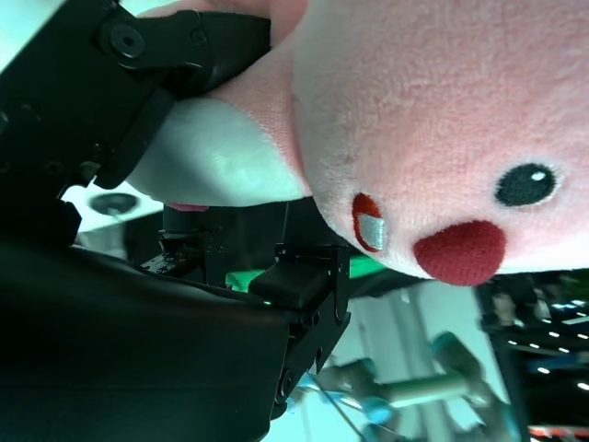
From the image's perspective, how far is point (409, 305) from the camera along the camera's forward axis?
1.635 m

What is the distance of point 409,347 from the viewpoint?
1.614 m
